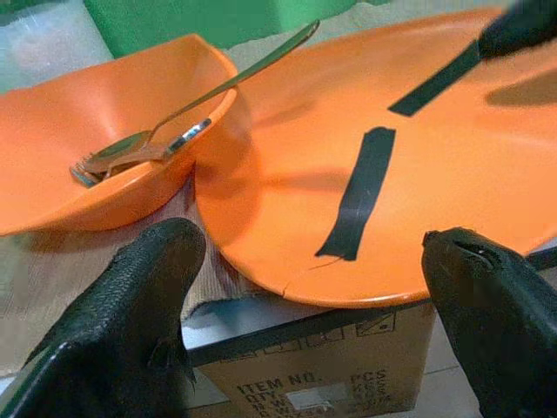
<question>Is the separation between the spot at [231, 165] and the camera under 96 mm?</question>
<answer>no</answer>
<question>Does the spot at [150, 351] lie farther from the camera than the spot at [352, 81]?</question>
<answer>no</answer>
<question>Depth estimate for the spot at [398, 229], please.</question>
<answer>approximately 162 mm</answer>
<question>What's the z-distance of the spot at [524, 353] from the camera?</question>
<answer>approximately 61 mm</answer>
